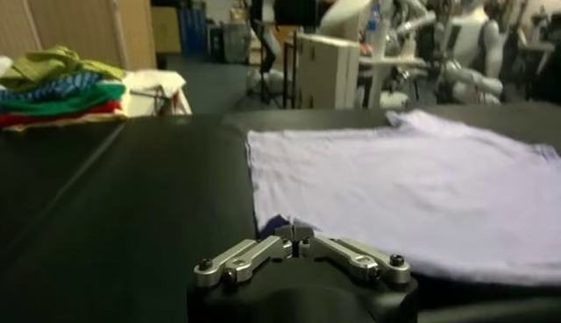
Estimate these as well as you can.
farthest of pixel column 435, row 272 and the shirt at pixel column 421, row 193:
shirt at pixel column 421, row 193
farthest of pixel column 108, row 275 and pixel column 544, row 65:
pixel column 544, row 65
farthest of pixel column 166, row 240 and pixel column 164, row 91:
pixel column 164, row 91
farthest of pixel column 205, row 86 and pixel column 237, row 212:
pixel column 205, row 86
